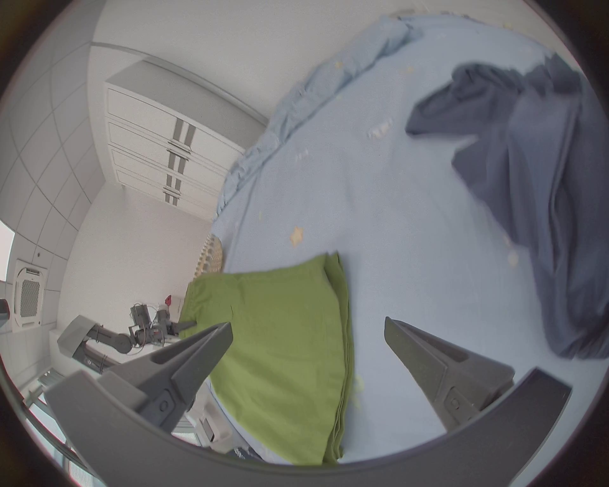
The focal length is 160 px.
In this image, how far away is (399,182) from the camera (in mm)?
174

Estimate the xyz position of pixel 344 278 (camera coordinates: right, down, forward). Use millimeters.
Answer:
(48, 41, 188)

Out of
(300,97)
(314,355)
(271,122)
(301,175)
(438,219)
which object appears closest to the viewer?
(438,219)

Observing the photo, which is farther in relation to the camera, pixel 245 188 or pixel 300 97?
pixel 245 188

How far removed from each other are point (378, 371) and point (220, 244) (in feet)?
2.097

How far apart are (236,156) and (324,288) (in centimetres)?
149.9

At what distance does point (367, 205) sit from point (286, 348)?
22.3cm

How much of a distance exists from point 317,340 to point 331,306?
0.047m

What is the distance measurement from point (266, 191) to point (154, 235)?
268.8 centimetres

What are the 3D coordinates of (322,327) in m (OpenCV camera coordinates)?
(0.022, 0.099, 0.183)

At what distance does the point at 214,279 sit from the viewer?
0.421 meters

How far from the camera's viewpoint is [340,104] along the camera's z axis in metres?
0.358

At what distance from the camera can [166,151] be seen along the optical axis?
1.157m

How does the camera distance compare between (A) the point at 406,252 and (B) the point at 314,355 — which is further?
(B) the point at 314,355

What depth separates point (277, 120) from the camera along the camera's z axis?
0.605 meters

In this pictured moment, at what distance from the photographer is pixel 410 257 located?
142 mm

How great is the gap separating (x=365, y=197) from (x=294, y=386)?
10.48 inches

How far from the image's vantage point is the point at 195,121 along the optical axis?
941 millimetres

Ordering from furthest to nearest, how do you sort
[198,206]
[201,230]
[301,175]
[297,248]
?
[201,230] → [198,206] → [301,175] → [297,248]

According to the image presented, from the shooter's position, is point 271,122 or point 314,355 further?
point 271,122

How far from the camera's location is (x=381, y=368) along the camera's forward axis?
12.2 cm

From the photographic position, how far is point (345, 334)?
0.161 m

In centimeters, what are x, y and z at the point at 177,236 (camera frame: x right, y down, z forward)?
(-200.7, -12.4, 222.6)
